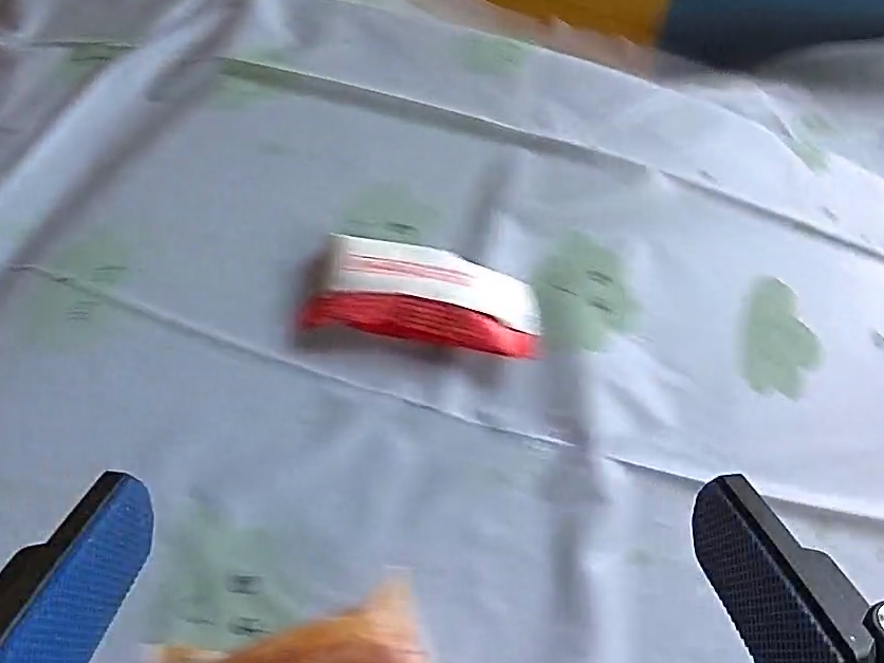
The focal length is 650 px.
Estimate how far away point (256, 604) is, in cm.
18.6
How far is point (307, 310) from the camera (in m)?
0.25
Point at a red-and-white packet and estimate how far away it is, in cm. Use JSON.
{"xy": [375, 284], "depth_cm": 25.1}
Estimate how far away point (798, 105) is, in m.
0.63
